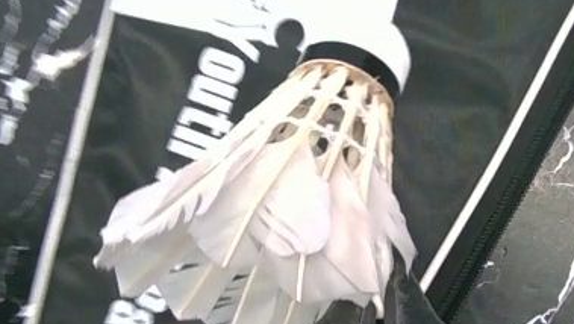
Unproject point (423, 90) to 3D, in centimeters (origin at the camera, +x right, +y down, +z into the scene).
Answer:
(4.7, -2.4, 22.0)

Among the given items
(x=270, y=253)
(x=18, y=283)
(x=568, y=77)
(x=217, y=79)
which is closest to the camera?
(x=270, y=253)

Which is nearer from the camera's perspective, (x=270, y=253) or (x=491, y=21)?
(x=270, y=253)

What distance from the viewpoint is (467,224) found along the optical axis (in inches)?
8.23

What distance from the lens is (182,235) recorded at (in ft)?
0.42

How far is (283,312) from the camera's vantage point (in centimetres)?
13.5

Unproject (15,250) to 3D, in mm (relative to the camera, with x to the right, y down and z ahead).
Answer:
(-104, 35, 271)

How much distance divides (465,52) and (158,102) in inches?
4.33

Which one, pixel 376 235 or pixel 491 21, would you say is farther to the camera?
pixel 491 21

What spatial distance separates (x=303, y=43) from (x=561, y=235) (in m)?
0.11

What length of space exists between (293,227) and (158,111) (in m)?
0.13

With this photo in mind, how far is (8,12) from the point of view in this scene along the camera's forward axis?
0.925ft

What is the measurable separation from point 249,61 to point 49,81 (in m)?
0.09

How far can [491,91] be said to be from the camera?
213 mm

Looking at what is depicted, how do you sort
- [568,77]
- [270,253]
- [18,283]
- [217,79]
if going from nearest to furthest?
[270,253] → [568,77] → [217,79] → [18,283]

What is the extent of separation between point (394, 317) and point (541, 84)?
133 millimetres

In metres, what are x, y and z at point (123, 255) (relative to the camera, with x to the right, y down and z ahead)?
(-0.030, 0.018, 0.130)

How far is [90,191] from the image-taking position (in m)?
0.25

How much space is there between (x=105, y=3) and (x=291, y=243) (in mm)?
179

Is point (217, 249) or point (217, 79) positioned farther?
point (217, 79)

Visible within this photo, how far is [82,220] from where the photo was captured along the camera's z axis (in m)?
0.25

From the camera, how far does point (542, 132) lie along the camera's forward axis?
20.8cm

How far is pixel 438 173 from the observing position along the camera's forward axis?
215 millimetres
